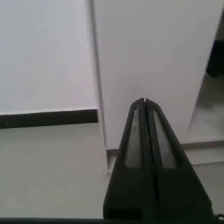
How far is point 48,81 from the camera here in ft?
2.278

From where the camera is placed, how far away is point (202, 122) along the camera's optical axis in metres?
0.619

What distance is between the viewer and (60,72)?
673 mm

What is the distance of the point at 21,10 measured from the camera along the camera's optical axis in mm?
553

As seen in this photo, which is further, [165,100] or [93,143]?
[93,143]

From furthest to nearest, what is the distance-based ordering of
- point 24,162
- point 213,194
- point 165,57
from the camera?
point 24,162 → point 213,194 → point 165,57

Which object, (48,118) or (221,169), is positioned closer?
(221,169)

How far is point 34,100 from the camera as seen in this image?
74.0cm

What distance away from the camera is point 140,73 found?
400 mm

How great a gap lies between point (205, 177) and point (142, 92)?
1.277 feet

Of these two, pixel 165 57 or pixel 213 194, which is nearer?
pixel 165 57

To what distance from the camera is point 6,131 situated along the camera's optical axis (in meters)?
0.807

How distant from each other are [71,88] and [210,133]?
472mm

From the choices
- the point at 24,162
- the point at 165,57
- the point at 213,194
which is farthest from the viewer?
the point at 24,162

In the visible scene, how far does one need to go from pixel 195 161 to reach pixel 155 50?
425mm

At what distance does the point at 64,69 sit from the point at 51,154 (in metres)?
0.290

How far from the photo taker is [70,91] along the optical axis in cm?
72.3

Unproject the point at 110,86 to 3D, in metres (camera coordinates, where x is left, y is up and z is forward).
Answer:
(0.002, 0.052, 0.411)

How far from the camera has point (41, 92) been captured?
0.721 metres

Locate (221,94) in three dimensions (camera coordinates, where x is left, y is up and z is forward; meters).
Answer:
(-0.397, 0.063, 0.711)

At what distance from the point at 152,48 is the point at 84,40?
0.975 ft

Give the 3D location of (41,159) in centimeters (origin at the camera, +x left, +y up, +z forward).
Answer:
(23.4, -15.8, 70.3)

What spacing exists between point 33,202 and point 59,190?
7.3 centimetres
